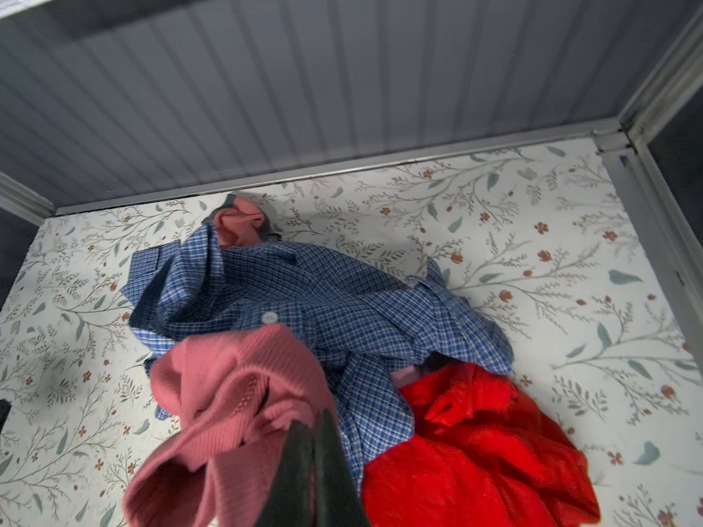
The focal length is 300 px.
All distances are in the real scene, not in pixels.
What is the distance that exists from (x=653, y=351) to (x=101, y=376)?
0.750 metres

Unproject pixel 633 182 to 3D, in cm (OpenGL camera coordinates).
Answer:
(39.2, 10.8, -46.7)

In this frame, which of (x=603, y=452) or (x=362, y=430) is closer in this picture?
(x=362, y=430)

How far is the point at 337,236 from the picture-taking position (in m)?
0.484

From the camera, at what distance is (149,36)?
0.350 m

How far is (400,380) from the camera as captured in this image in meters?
0.303

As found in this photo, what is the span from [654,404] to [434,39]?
0.454m

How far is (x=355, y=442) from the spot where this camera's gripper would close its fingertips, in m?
0.184

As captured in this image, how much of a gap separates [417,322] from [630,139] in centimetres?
46.2

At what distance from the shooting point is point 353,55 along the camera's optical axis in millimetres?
397

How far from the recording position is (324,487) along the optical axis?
6.4 cm

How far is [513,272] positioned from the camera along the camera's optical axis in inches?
16.64

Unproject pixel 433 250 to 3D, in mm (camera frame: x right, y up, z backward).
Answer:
(115, 18, -451)

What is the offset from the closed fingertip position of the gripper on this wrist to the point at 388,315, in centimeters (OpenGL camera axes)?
(4.8, 0.0, -20.9)

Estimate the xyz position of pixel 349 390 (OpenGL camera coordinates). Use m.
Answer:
(-0.003, -0.105, -0.266)

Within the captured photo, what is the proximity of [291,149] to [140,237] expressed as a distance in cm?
34.5

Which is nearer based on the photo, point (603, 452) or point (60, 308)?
point (603, 452)

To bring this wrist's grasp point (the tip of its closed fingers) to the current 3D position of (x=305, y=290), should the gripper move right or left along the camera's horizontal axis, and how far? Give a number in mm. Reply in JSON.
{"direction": "left", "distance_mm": 43}

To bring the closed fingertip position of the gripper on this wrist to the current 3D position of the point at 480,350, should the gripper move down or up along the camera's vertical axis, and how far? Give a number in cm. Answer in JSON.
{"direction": "down", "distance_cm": 2.3}

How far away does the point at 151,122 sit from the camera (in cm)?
46.3

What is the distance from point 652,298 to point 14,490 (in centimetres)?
90.3

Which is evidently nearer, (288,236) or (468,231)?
(468,231)

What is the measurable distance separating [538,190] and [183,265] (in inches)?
18.96

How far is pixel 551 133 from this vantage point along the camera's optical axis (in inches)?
19.96

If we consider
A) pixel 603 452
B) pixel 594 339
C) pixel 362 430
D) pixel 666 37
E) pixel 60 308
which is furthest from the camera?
pixel 60 308

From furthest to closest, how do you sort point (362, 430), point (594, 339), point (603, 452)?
point (594, 339), point (603, 452), point (362, 430)

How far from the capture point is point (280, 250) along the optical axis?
35.9 centimetres
